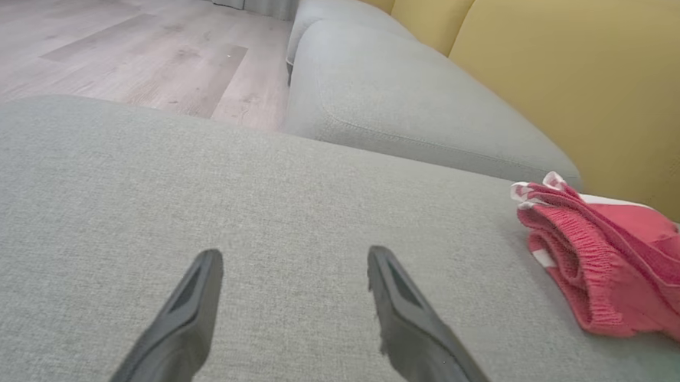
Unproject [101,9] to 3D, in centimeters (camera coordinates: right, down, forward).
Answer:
(-150.3, -115.7, 226.9)

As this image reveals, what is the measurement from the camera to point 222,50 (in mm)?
2155

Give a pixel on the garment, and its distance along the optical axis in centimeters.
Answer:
(638, 272), 27.2 centimeters

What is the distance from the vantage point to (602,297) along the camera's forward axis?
268mm

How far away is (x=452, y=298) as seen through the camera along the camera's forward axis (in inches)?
10.45

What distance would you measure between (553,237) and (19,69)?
1.71 meters

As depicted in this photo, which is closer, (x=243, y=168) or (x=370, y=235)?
(x=370, y=235)

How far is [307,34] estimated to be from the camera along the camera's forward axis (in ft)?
4.77

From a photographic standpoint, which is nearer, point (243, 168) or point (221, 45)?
point (243, 168)

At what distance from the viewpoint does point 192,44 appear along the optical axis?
82.77 inches

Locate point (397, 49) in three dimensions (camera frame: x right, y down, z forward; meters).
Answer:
(0.176, -0.443, 1.249)

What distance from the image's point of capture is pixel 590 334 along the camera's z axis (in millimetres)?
275

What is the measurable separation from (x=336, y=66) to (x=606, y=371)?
0.79m

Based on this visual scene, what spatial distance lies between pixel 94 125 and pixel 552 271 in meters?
0.44

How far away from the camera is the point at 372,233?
1.001 ft

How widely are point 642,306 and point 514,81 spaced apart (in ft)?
3.42

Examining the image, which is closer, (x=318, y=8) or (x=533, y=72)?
(x=533, y=72)

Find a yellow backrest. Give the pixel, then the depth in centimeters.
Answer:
[607,65], 87.5 centimeters

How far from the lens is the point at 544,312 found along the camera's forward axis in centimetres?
28.1
